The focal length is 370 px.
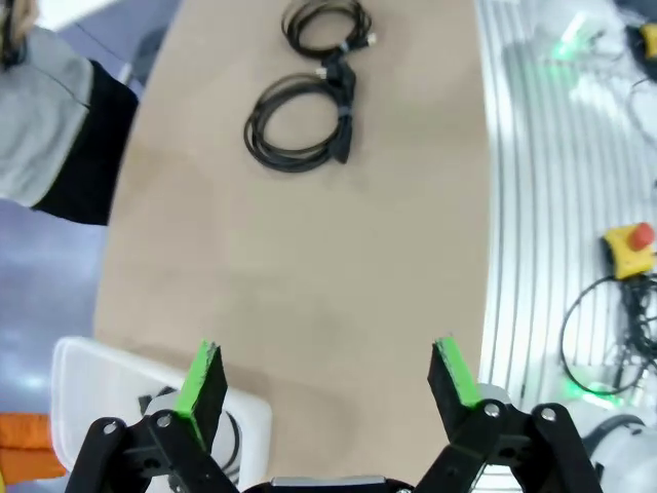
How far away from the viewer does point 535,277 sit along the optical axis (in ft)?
1.771

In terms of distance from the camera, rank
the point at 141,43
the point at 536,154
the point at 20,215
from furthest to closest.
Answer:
the point at 20,215 → the point at 141,43 → the point at 536,154

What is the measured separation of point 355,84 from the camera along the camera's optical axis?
50.6cm

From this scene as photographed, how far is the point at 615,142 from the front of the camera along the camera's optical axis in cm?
53.6

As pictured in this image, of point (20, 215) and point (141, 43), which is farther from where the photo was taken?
point (20, 215)

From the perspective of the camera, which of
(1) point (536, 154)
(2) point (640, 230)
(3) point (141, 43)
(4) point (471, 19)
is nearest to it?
(2) point (640, 230)

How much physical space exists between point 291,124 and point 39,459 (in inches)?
61.51

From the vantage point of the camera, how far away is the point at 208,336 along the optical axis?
489 mm

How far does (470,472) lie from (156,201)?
581mm

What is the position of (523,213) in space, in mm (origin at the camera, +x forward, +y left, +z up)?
(560, -327, 68)

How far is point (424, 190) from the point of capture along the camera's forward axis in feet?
1.501

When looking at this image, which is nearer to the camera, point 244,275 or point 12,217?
point 244,275

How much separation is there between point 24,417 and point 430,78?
5.670 ft

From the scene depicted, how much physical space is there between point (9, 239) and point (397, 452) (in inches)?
107.85

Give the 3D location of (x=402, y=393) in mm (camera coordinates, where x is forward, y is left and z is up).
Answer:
(421, -91, -168)

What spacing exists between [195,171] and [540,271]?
572mm

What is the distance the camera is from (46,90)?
52.4cm

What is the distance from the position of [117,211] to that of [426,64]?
55.1 centimetres

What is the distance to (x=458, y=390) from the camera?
10.5 cm

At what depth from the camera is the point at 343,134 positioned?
47.5cm

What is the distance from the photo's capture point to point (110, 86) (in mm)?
702

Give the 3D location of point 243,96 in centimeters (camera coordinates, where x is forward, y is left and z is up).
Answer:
(54.5, 13.2, 25.0)
